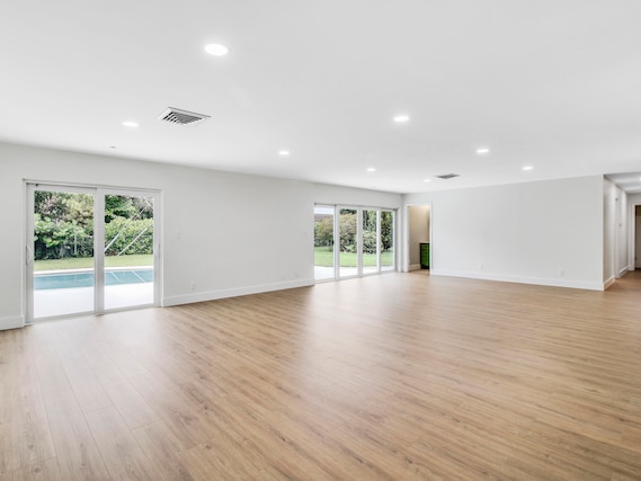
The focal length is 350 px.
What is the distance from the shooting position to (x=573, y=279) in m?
8.16

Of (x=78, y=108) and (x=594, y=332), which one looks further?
(x=594, y=332)

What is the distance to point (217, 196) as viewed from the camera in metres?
6.79

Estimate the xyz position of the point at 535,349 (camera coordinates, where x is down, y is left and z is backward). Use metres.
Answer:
(1.21, -2.37, -3.94)

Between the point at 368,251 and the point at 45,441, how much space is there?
29.5 feet

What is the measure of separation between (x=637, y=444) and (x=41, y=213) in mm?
6924

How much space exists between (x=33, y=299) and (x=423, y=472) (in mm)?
5672

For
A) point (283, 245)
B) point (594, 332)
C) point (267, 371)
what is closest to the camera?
point (267, 371)

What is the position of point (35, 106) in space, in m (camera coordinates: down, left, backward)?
(-1.31, 2.79, -3.28)

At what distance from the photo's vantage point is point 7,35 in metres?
2.09

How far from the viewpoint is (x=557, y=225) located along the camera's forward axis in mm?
8324

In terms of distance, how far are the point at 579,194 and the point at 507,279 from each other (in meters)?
2.56

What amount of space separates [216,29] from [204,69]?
57 cm

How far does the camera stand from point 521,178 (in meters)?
8.22

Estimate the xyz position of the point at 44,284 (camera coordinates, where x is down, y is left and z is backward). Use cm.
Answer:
(67, 418, -509)

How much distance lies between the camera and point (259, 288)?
24.6 feet

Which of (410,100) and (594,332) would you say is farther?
(594,332)

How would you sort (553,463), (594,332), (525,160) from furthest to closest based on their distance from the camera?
(525,160)
(594,332)
(553,463)

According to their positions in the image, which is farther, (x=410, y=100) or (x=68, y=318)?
(x=68, y=318)

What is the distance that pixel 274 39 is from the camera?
7.22 feet

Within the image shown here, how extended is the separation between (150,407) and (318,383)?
1.34 m

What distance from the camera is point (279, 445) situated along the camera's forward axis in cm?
213

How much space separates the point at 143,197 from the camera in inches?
235
